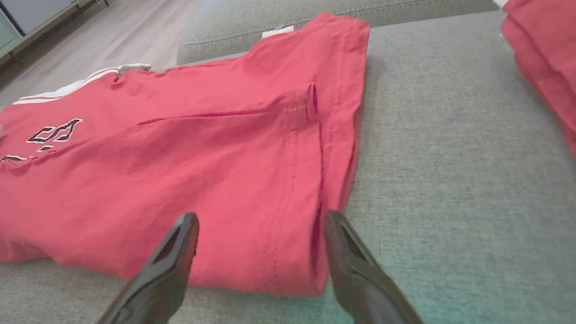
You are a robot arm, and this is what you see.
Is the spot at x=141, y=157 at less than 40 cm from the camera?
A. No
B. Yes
B. Yes
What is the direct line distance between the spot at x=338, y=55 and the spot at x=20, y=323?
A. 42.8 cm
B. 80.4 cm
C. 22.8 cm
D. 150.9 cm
C. 22.8 cm
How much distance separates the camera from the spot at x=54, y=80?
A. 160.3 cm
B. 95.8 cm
A. 160.3 cm
